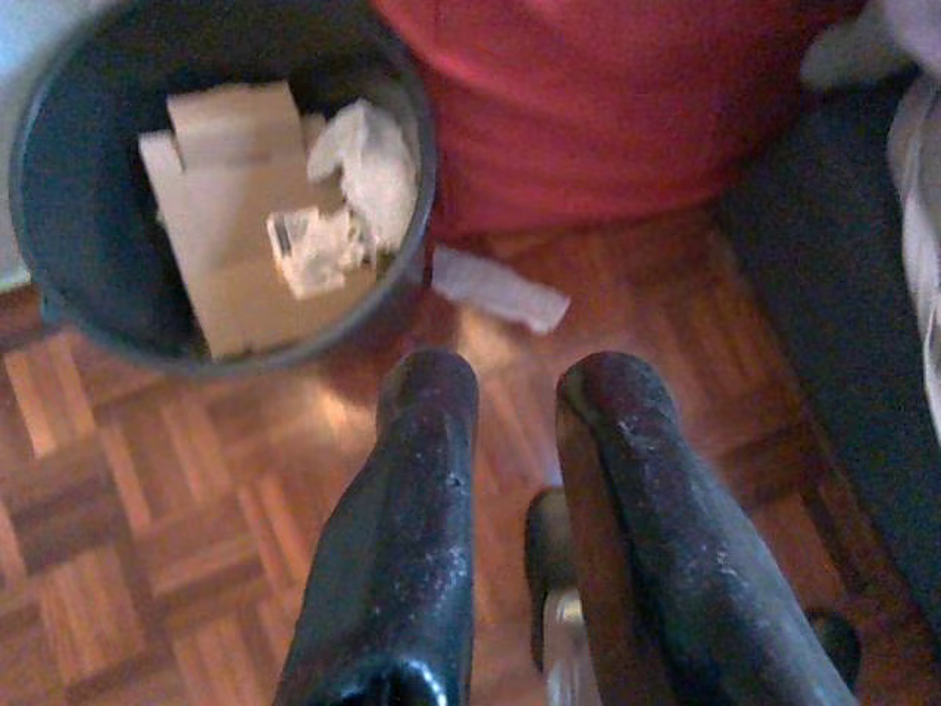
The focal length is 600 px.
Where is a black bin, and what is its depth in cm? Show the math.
Location: (93, 239)
Edge pixels: (11, 186), (434, 186)
Size in pixels = 434 − 11 = 423 px
True size ≈ 30.0 cm
Depth = focal length × true size ÷ size in pixels = 600 × 30.0 ÷ 423 = 42.6 cm
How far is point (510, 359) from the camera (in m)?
0.666
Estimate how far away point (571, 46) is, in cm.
41.2
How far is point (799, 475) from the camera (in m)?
0.641
